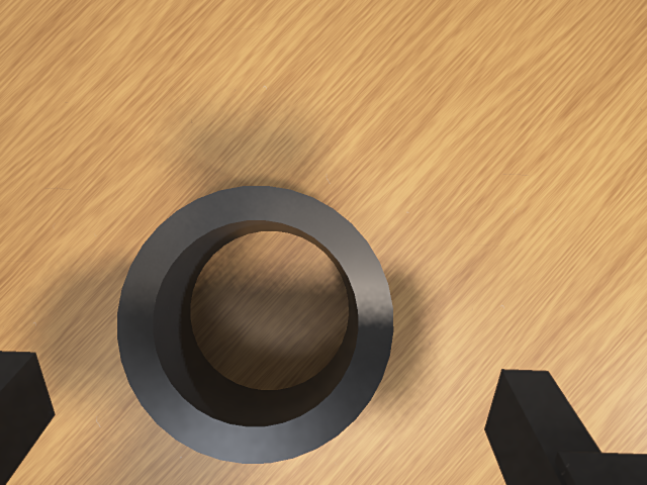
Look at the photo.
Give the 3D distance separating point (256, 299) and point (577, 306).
156 mm.

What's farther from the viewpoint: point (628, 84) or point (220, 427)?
Point (628, 84).

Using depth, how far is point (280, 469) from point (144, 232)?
130 mm.

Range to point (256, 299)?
209 mm.

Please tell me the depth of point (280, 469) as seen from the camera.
204 mm.

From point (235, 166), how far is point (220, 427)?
118 mm.

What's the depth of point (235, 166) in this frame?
212 mm.

